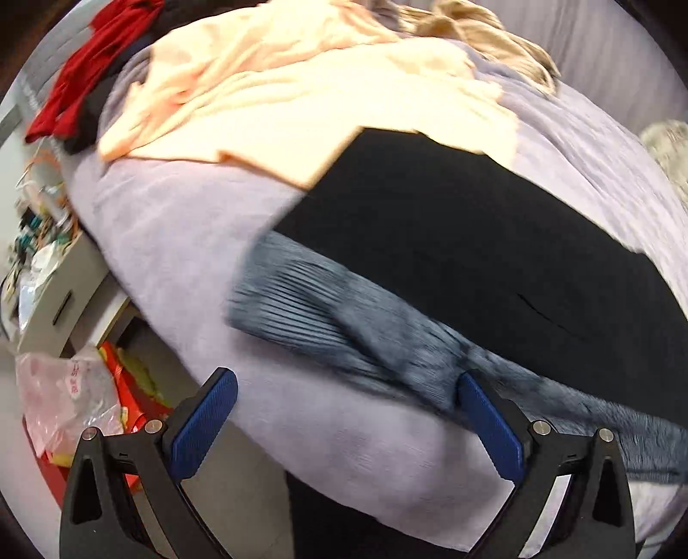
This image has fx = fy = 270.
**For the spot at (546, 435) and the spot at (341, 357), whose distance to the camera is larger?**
The spot at (341, 357)

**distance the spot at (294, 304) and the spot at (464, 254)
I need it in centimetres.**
Around 8.7 centimeters

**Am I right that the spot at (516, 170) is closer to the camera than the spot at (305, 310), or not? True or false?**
False

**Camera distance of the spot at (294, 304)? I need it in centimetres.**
Around 11.4 centimeters

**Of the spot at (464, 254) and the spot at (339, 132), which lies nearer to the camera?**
The spot at (464, 254)

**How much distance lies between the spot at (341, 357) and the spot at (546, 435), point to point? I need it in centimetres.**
Around 8.8 centimeters

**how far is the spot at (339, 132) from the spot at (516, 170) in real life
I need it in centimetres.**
Around 18.6 centimeters

